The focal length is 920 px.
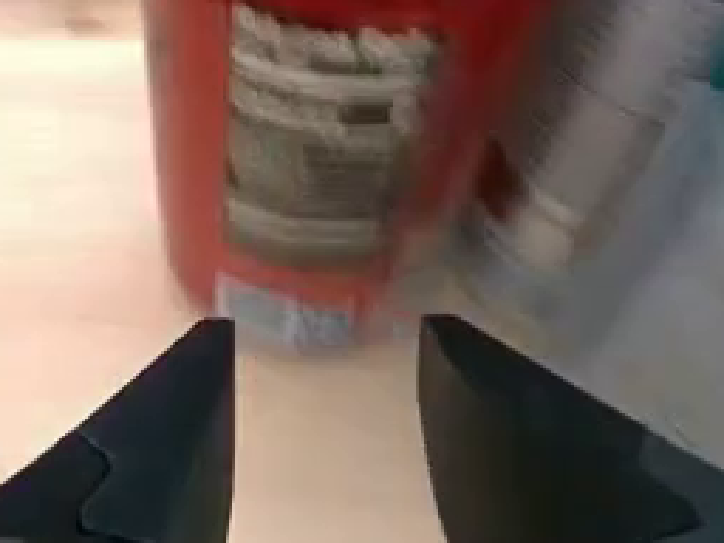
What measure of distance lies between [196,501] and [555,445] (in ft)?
0.10

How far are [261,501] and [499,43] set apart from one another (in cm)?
11.1

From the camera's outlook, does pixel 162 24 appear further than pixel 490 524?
Yes

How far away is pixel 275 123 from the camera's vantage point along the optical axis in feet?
0.45

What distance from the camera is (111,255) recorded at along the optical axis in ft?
0.72

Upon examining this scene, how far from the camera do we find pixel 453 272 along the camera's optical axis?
0.21m

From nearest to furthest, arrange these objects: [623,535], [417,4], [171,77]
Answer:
[623,535] → [417,4] → [171,77]

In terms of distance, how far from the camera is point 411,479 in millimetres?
205

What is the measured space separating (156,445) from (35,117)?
18.8 centimetres

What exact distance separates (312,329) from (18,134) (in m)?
0.10

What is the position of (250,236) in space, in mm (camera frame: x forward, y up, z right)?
(165, 7, -21)

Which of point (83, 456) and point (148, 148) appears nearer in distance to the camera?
point (83, 456)

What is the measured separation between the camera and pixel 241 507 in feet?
0.64

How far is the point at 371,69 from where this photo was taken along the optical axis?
0.416 ft

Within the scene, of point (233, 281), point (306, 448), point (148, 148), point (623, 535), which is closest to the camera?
point (623, 535)

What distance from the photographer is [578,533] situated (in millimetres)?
70

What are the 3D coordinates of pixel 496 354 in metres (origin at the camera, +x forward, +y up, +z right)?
(0.096, -0.008, 0.013)

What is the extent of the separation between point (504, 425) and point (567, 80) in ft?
0.28

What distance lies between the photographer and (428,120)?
0.14m

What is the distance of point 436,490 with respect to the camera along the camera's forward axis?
10.3 centimetres

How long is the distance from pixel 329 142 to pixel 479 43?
0.03 metres

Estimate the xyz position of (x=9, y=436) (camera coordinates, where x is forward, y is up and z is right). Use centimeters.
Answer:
(19.6, -3.6, -7.7)

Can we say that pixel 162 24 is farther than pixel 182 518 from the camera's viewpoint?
Yes
